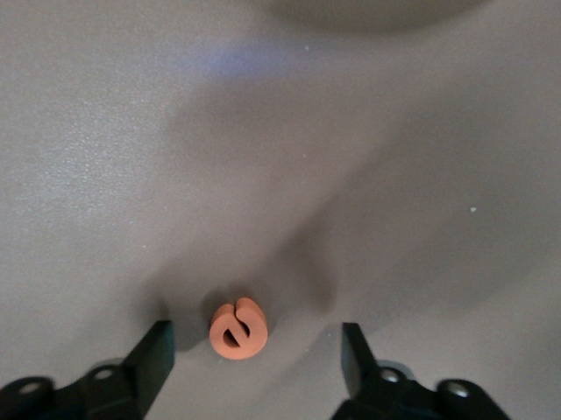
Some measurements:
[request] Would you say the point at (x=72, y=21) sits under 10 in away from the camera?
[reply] yes
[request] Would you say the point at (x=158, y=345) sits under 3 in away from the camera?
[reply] no
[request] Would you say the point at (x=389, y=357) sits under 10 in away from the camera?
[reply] yes
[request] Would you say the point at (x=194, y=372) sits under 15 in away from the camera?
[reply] yes
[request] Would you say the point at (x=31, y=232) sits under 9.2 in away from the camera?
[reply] yes
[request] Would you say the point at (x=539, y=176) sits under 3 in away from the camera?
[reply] no
